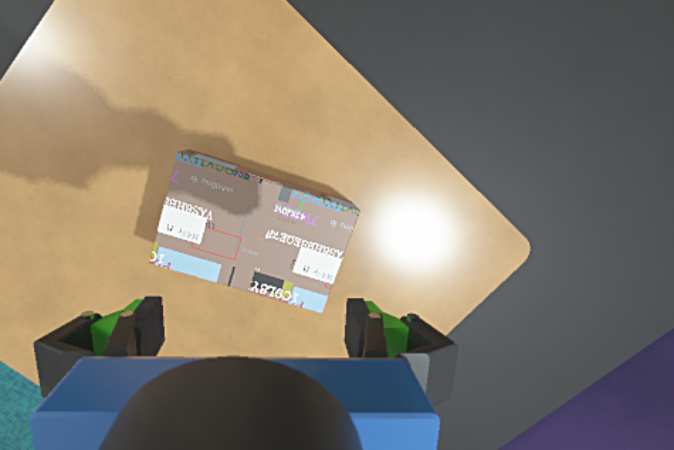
(1) Estimate the sideways and vertical offset of the box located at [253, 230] from the gripper's line of sight. Reply in plain English.
Solution: Needs 0.008 meters to the left and 0.012 meters up to point at the box.
(2) Pixel [178, 173]: how do the jaws need to move on all three axes to get there? Reply in plain English.
Solution: Looks like 0.059 meters to the left, 0.052 meters up and 0.113 meters forward.
(3) Need the left-right offset of pixel [308, 274] wrt the fingertips. Tell me briefly.
Solution: Just about 0.032 meters to the right.
(4) Estimate the camera's range to pixel [308, 274]. Tell me briefly.
Solution: Estimated at 0.292 meters.
(5) How far away does the box sit from the point where this was shot? Tell me briefly.
Solution: Somewhere near 0.283 meters.
